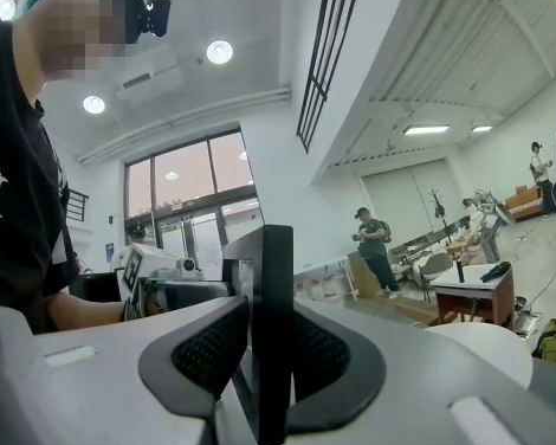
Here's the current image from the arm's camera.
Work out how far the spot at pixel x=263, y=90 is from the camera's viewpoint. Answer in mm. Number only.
3674

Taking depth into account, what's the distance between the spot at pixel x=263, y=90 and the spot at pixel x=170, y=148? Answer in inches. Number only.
111.0

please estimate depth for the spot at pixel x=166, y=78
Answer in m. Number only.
2.761

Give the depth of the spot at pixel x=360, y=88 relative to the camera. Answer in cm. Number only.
138.8

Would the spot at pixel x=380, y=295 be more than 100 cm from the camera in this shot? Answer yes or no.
Yes

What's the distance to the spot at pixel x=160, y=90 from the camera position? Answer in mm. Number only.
2979

